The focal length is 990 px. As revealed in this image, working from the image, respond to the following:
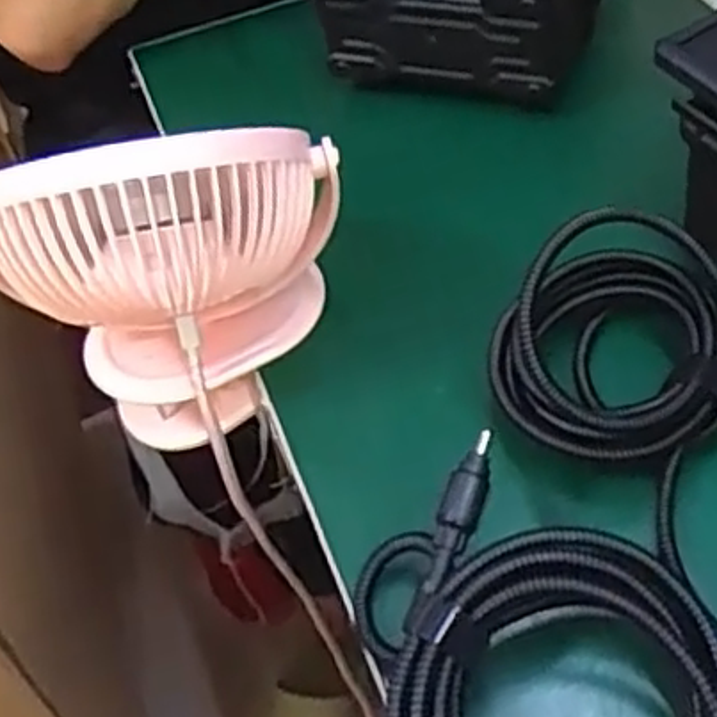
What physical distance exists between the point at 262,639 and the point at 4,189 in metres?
0.811

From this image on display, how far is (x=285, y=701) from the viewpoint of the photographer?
1.124 meters

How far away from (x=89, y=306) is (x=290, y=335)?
0.379ft

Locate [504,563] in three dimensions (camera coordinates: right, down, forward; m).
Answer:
(0.058, 0.078, 0.392)

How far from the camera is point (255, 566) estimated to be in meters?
1.125

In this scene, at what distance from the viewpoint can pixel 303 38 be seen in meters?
0.737

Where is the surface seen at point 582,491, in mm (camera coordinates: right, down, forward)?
(105, 61, 463)

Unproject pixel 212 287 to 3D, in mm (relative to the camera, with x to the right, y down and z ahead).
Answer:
(-63, -33, 455)

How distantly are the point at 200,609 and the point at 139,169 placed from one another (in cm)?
85.3

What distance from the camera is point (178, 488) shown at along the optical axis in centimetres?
74.6

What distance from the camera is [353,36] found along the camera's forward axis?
623 mm

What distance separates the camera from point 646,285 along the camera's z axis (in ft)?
1.573

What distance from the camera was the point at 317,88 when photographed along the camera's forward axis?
2.433 feet

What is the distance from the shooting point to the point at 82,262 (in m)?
0.447

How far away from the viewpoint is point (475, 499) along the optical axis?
0.407 m

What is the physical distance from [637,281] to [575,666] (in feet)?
0.595
